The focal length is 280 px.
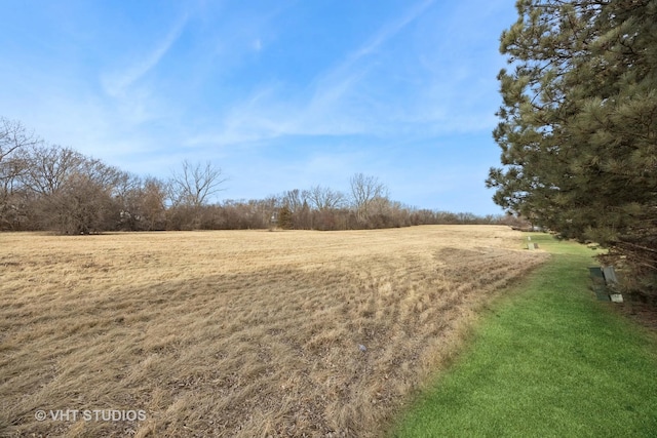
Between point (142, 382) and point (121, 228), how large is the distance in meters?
33.3

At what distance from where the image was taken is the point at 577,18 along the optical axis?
4.07 m

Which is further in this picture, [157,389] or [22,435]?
[157,389]

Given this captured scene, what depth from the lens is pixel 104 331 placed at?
4.10m

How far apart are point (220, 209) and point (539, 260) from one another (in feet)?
122

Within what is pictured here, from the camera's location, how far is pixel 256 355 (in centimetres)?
376

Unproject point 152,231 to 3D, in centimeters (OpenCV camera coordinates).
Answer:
(-1953, 137, 3159)

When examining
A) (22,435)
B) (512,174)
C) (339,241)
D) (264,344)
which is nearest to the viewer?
(22,435)

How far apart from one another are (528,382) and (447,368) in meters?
0.87

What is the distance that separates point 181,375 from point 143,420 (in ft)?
2.19

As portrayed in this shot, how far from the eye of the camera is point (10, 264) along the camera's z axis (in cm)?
753

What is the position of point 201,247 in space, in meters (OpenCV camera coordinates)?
(-5.89, 1.34, 13.23)

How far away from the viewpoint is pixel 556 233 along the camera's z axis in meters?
5.62

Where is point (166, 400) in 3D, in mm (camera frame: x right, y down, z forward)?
(-1560, 1753, 2748)

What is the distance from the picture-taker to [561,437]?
2451 millimetres

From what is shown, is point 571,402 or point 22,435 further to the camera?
point 571,402

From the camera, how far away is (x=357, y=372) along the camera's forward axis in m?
3.53

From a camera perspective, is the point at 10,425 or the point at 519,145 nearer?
the point at 10,425

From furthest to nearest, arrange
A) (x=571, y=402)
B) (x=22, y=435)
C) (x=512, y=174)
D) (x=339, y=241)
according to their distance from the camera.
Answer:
(x=339, y=241), (x=512, y=174), (x=571, y=402), (x=22, y=435)

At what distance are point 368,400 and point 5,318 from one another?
540 centimetres

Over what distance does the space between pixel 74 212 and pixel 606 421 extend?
2758 cm

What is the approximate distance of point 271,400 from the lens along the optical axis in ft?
9.52

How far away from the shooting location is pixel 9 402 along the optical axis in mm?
2545
